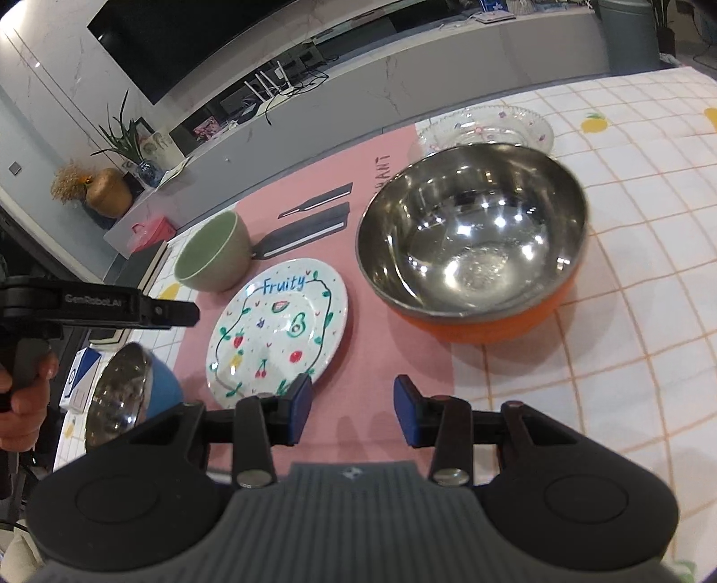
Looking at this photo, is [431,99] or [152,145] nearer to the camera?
[431,99]

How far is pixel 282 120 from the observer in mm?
1302

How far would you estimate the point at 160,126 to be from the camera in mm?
1529

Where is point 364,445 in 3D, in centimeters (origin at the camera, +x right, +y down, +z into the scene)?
(0.7, 8.6, 19.0)

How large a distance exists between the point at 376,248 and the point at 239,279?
0.686 feet

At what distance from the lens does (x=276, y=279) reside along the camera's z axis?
308 millimetres

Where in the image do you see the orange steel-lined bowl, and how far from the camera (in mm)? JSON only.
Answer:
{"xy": [475, 241], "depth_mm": 194}

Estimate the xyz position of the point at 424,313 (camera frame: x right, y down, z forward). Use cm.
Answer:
(3.0, 0.5, 14.0)

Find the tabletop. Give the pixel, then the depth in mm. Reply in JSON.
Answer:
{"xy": [627, 314], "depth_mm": 151}

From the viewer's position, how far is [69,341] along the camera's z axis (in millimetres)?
1824

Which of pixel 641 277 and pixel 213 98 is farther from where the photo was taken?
pixel 213 98

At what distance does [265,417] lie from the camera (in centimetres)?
8.9

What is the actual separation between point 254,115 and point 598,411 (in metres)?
1.61

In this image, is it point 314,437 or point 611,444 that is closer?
point 611,444

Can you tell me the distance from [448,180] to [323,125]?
4.367 feet

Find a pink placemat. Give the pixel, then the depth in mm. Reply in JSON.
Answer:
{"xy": [372, 403], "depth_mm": 205}

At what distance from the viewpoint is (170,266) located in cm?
49.6

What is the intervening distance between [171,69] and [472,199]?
68.63 inches

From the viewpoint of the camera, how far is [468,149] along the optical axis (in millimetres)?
184

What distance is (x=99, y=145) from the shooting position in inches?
60.39
